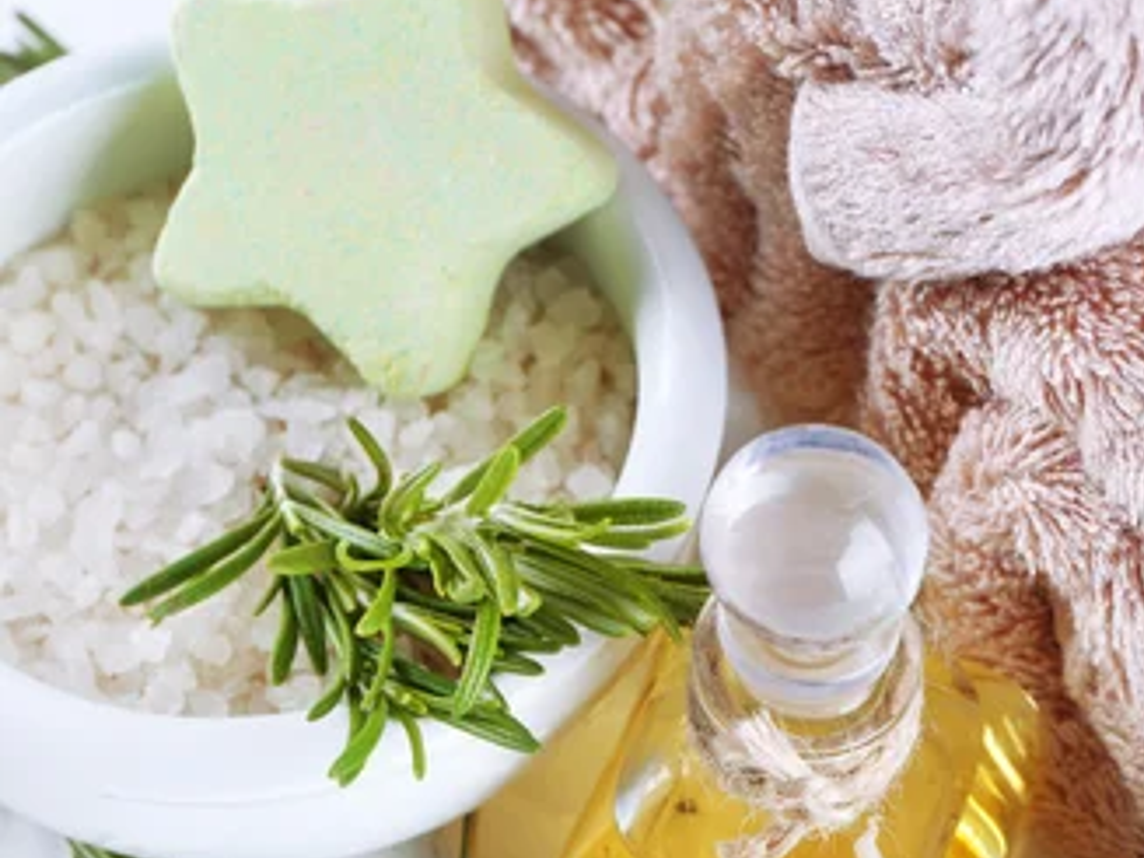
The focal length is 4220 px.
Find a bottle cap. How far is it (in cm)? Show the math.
Pixel: (813, 565)
Edges: (809, 712), (816, 429)
Span in the image = sqrt((816 - 809)^2 + (712 - 429)^2) = 283 px
Physical span ≈ 3.3 cm
Distance = focal length * physical span / span in the image = 4220 * 3.3 / 283 = 49.2 cm
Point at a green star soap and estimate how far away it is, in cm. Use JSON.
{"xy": [372, 159], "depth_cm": 54.3}
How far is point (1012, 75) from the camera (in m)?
0.475
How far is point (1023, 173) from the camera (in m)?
0.485
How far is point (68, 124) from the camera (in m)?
0.556
